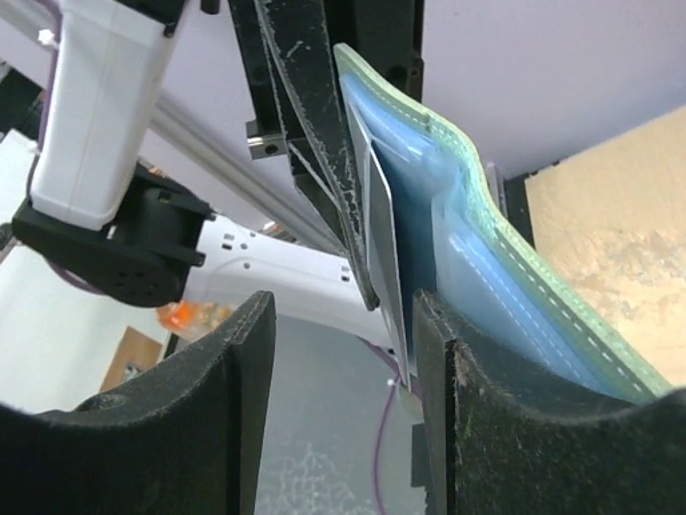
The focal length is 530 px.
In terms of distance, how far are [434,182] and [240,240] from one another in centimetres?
32.5

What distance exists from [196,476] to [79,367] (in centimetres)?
282.2

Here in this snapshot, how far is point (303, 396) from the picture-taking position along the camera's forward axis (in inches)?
29.45

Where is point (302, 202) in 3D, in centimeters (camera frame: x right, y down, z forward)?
(-6.4, -8.7, 81.6)

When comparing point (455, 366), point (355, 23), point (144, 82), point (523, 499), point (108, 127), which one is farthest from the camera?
point (108, 127)

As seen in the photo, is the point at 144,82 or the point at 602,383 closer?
the point at 602,383

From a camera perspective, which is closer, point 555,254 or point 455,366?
point 455,366

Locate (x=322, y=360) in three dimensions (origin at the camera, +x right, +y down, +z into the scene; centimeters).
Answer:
(-3.0, 14.8, 76.1)

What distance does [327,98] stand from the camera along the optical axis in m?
0.179

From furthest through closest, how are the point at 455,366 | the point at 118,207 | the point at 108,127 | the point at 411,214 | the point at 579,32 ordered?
the point at 579,32 > the point at 118,207 > the point at 108,127 > the point at 411,214 > the point at 455,366

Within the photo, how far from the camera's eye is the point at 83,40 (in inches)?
10.43

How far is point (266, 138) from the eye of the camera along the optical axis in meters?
0.231

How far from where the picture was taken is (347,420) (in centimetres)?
66.6

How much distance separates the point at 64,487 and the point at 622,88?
68.8 centimetres

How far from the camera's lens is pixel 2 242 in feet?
3.642

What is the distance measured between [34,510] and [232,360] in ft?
0.179

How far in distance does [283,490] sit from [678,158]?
60.5 centimetres

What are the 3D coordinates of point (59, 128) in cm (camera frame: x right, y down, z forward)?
(-17.2, -7.8, 31.3)

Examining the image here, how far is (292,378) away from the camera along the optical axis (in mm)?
785

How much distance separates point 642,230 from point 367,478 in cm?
39.9

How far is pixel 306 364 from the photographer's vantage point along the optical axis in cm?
78.2

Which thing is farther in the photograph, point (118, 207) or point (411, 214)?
point (118, 207)

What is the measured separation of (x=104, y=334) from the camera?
2.689 m
